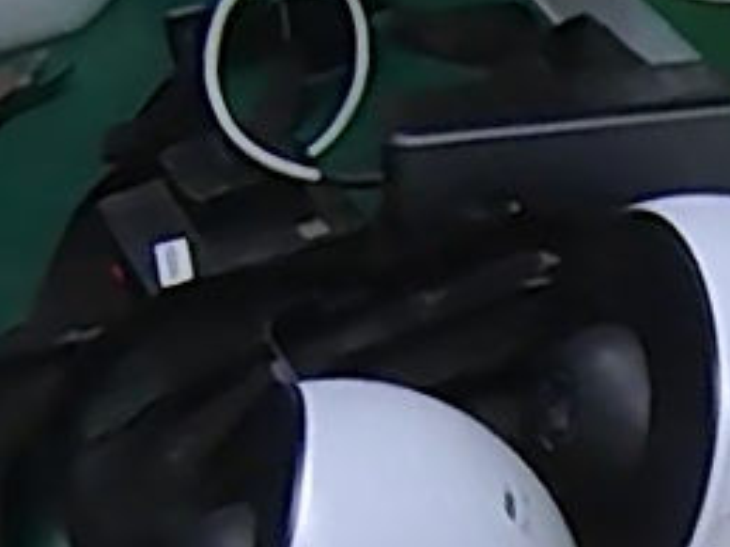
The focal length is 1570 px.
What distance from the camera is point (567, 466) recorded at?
1.189 ft

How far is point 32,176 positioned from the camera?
630 millimetres

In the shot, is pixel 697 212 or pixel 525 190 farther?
pixel 525 190

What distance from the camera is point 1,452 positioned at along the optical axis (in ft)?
1.62

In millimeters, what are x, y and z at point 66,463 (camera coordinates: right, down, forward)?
(-92, 58, 485)

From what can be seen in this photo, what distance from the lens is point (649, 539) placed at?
0.34 m

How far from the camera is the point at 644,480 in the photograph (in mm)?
346

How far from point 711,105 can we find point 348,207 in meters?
0.12

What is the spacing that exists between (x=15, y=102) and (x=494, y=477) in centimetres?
40.2

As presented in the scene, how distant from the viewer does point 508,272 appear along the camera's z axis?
495 millimetres

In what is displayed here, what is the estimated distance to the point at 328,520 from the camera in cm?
31.5

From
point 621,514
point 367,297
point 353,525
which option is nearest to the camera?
point 353,525

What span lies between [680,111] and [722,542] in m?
0.21

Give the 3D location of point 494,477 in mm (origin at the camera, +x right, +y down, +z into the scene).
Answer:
(27, 42, 320)

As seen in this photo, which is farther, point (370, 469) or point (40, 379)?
point (40, 379)

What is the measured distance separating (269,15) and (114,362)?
0.705 ft

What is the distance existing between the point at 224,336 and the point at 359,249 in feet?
0.17

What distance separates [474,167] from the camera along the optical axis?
0.51 m

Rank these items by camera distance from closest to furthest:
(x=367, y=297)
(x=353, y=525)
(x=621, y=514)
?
(x=353, y=525) → (x=621, y=514) → (x=367, y=297)

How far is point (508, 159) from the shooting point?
1.655 ft

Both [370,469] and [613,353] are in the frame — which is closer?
[370,469]

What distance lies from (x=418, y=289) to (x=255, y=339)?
0.175ft

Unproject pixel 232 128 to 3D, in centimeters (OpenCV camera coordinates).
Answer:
(-4.4, -4.9, 53.2)
